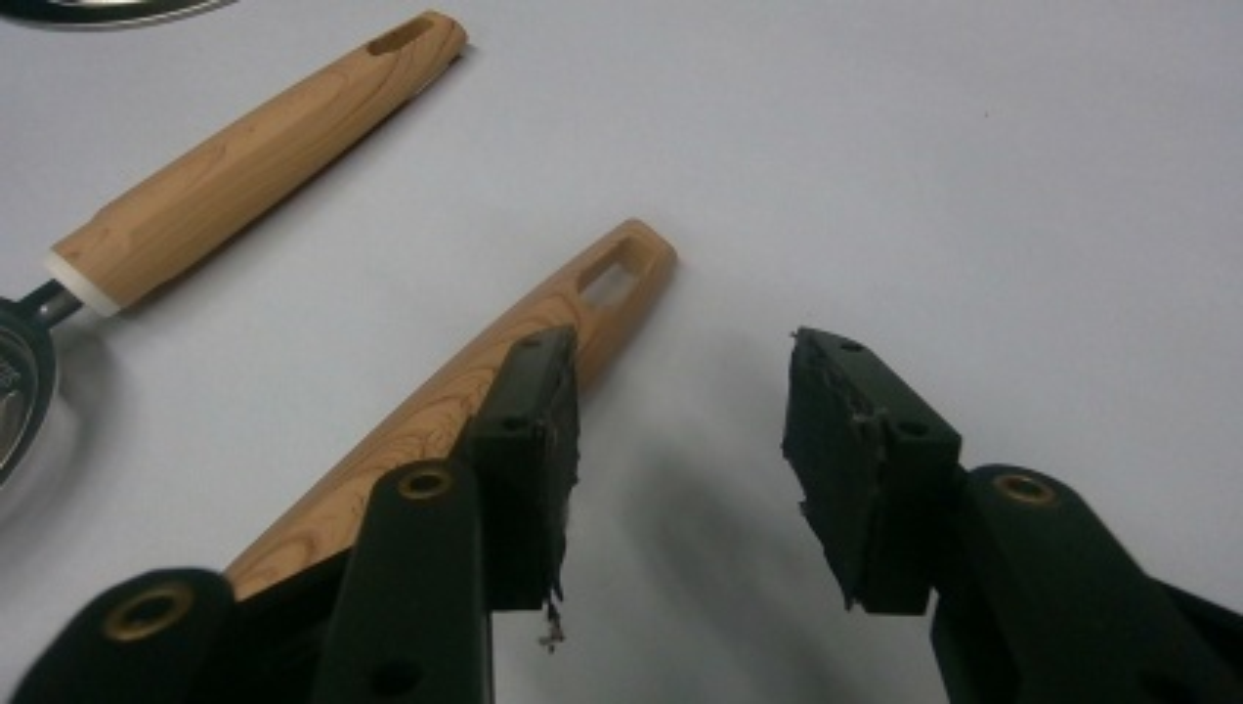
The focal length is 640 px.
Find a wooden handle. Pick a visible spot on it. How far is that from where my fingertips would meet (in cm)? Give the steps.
Where the fingertips would meet: at (670, 388), depth ≈ 11.2 cm
Wooden handle: at (183, 212), depth ≈ 14.8 cm
Forward = object depth - fingertip depth = 14.8 - 11.2 = 3.6 cm
Right of the fingertips ≈ -11.1 cm
Down from the fingertips ≈ -3.9 cm
Straight-line distance = sqrt(forward^2 + right^2 + down^2) = sqrt(3.6^2 + (-11.1)^2 + (-3.9)^2) = 12.3 cm
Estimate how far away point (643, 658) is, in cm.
11.4
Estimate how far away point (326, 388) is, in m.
0.143
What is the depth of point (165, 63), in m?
0.202
